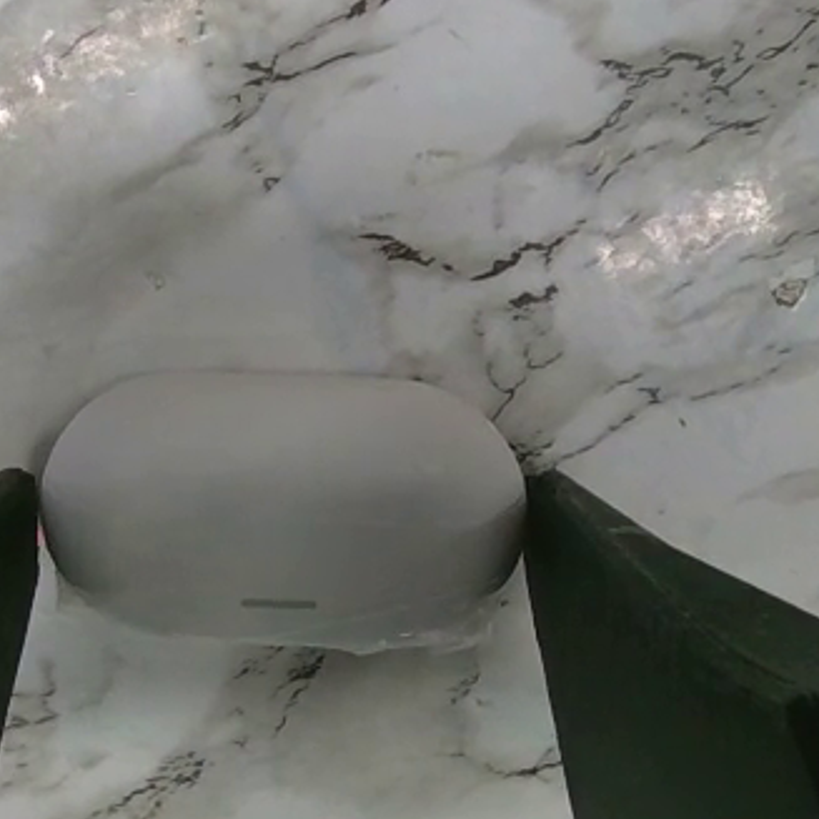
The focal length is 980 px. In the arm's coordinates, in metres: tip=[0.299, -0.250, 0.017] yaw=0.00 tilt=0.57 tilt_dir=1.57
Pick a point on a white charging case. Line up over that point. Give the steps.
White charging case: at (256, 507)
Going straight down, the gripper lands at: (280, 491)
Error right in the picture ≈ -0.003 m
Error up in the picture ≈ 0.004 m
Picture right, in the arm's axes = (cos(yaw), sin(yaw)) = (cos(0.00), sin(0.00)) = (1.000, 0.000)
Picture up, in the arm's axes = (-sin(yaw), cos(yaw)) = (0.000, 1.000)
Move = error right × picture right + error up × picture up = -0.003 × (1.000, 0.000) + 0.004 × (0.000, 1.000) = (-0.003, 0.004) m
Goal = tip + move = (0.299, -0.250) + (-0.003, 0.004) = (0.296, -0.246) m
Length of the move = √((-0.003)² + 0.004²) = 0.005 m
Lined up before the move (within 0.02 m)? 0.005 < 0.02, so yes
